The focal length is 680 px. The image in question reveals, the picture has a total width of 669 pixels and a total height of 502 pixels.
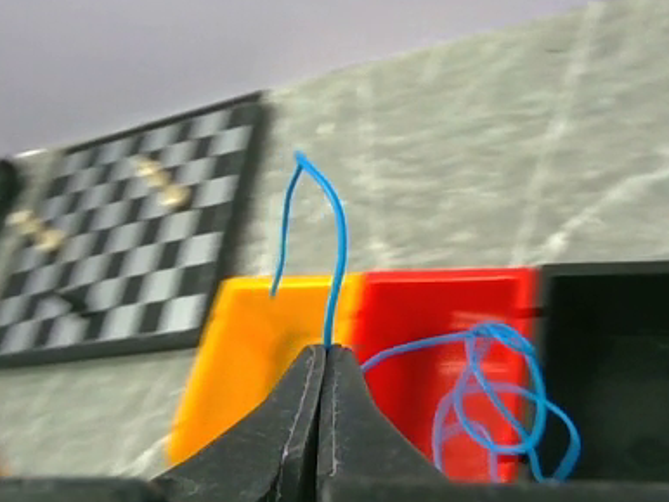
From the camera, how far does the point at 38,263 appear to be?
778mm

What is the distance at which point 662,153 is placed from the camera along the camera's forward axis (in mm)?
518

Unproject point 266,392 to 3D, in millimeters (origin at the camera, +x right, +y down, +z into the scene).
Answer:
(-56, 117, 559)

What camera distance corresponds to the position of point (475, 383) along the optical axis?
0.48m

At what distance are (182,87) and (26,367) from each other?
1.219 feet

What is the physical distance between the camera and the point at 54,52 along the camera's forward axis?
82.8 cm

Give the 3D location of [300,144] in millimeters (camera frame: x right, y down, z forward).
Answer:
(-35, -111, 721)

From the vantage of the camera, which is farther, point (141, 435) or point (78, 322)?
point (78, 322)

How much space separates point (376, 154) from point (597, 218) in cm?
22.7

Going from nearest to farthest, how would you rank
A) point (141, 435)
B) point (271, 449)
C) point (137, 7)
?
point (271, 449), point (141, 435), point (137, 7)

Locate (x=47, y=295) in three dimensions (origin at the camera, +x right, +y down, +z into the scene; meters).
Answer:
(-0.308, 0.048, 0.735)

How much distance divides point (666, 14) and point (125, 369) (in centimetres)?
58.8

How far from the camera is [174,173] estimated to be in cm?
75.8

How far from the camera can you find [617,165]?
0.53 meters

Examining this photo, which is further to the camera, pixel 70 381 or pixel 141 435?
pixel 70 381

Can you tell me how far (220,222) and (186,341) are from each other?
129mm

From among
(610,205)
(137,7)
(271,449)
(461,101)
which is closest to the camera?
(271,449)

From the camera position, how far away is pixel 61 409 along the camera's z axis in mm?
655

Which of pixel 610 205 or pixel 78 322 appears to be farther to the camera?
pixel 78 322

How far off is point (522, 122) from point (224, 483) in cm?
57.2

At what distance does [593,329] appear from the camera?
44.6cm

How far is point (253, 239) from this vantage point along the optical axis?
66.9 cm

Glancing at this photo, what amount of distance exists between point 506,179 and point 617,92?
11.9cm
